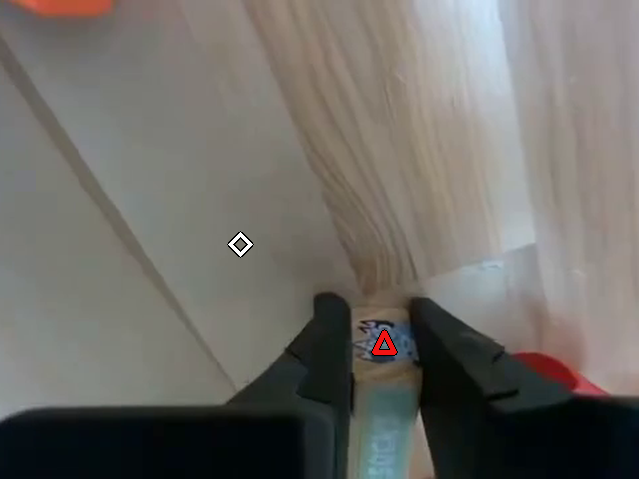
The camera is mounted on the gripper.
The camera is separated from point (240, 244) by 0.10 m.
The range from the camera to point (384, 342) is 0.10 m.
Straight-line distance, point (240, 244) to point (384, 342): 0.04 m.
